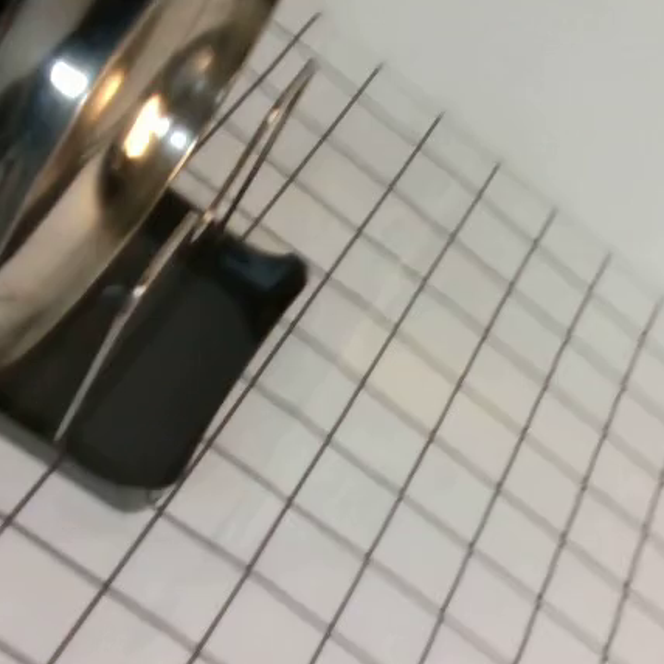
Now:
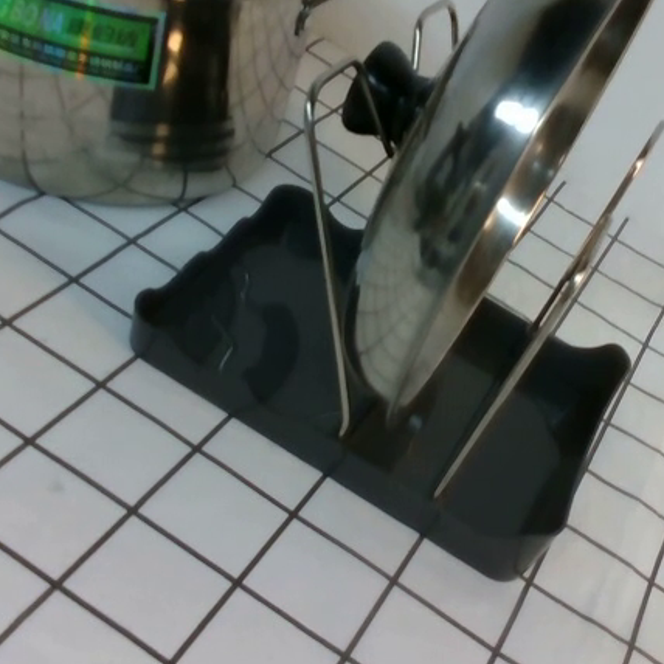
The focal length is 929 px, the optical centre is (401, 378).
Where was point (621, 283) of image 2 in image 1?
[350, 155]
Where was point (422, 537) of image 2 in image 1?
[50, 470]
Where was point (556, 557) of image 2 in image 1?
[196, 483]
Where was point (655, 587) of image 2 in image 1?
[292, 507]
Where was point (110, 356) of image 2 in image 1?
out of view
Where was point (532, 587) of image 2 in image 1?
[162, 516]
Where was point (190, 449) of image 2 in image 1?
out of view
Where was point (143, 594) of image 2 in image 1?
out of view
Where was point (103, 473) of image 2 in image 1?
out of view
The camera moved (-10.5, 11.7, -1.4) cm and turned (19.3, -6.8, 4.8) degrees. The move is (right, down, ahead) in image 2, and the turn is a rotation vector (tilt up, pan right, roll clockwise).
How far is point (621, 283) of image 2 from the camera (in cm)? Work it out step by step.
Match in image 1: (350, 155)
Lens distortion: small
With the camera's turn undone = (350, 155) rotated by (-19.3, 6.8, -4.8) degrees = (456, 473)
Shift in y = 473 - 283 = 190 px
Pixels from centre = 473 - 378 = 95 px
Depth = (focal length * move down - pixels from centre * move ahead) / shift = (929 * 11.7 - 95 * (-1.4)) / 190 = (10869.3 - (-133)) / 190 = 11002.3 / 190 = 57.9 cm
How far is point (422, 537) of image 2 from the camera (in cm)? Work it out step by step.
Match in image 1: (50, 470)
Lens distortion: small
With the camera's turn undone = (50, 470) rotated by (-19.3, 6.8, -4.8) degrees = (167, 827)
Shift in y = 827 - 537 = 290 px
Pixels from centre = 827 - 378 = 449 px
Depth = (focal length * move down - pixels from centre * move ahead) / shift = (929 * 11.7 - 449 * (-1.4)) / 290 = (10869.3 - (-628.6)) / 290 = 11497.9 / 290 = 39.6 cm
